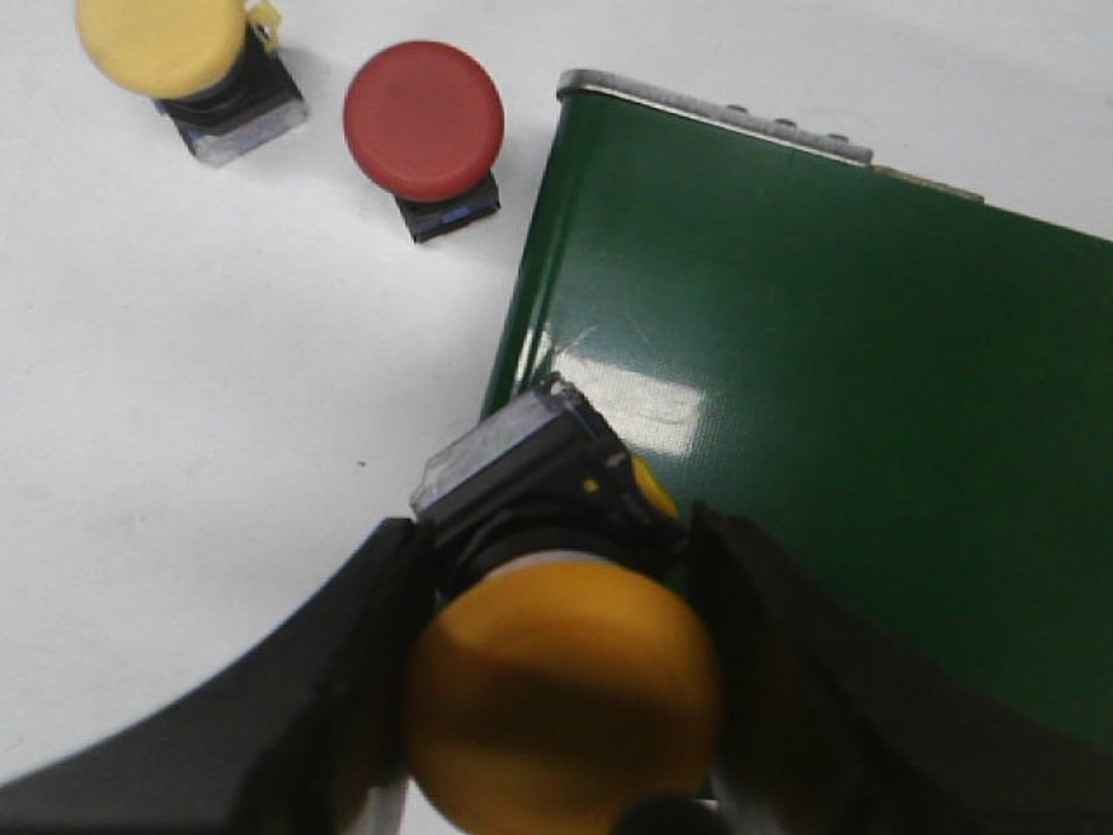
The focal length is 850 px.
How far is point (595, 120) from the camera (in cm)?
21.4
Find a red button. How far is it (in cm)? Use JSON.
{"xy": [423, 108], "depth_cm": 20.5}
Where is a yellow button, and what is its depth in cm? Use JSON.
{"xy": [160, 47], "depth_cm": 20.1}
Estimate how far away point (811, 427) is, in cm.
22.1
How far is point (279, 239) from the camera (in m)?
0.276
